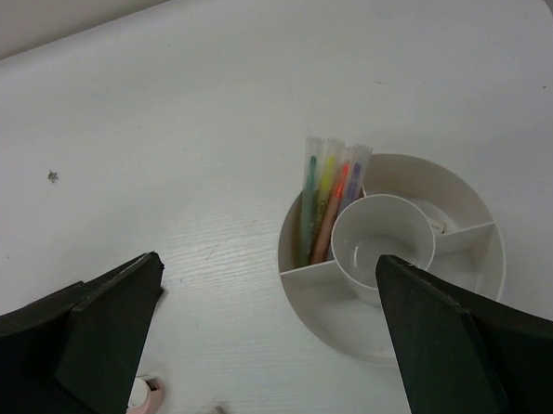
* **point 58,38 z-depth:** 0.58 m
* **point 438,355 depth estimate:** 0.10 m
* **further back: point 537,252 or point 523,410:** point 537,252
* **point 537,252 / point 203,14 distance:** 0.49 m
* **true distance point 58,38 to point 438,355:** 0.70 m
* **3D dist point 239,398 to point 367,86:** 0.34 m
